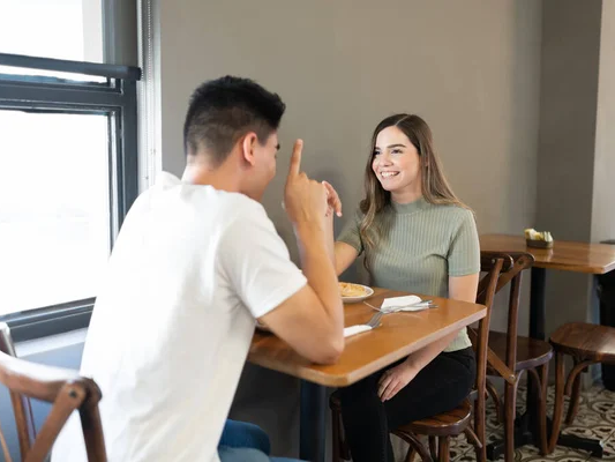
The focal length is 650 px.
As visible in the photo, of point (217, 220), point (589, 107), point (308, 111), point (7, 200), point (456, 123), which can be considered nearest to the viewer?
point (217, 220)

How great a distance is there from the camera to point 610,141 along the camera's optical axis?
4.02m

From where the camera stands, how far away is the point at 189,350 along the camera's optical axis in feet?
3.86

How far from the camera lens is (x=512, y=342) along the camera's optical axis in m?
2.56

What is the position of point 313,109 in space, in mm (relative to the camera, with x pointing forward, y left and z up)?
(2371, -21, 447)

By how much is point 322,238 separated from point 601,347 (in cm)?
204

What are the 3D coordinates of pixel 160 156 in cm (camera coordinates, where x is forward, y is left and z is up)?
(189, 43, 22)

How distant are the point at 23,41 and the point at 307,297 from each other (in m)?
1.06

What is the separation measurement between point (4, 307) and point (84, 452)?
2.13 feet

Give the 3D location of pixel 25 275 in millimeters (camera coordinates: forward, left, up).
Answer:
(1753, 762, -120)

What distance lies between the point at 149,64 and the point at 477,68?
205 cm

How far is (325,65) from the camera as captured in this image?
7.96 feet

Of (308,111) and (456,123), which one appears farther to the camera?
(456,123)

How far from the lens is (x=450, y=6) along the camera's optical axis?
3134 mm

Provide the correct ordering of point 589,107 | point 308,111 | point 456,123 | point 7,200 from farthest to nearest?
point 589,107 > point 456,123 > point 308,111 > point 7,200

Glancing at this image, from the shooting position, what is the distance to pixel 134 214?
4.46 feet

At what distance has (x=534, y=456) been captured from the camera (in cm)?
298

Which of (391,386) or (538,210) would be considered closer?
(391,386)

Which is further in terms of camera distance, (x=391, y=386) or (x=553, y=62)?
(x=553, y=62)

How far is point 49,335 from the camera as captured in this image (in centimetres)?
175

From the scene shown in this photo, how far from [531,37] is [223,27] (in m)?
2.52

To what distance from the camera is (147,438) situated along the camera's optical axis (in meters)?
1.16

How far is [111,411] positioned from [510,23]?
3255 mm
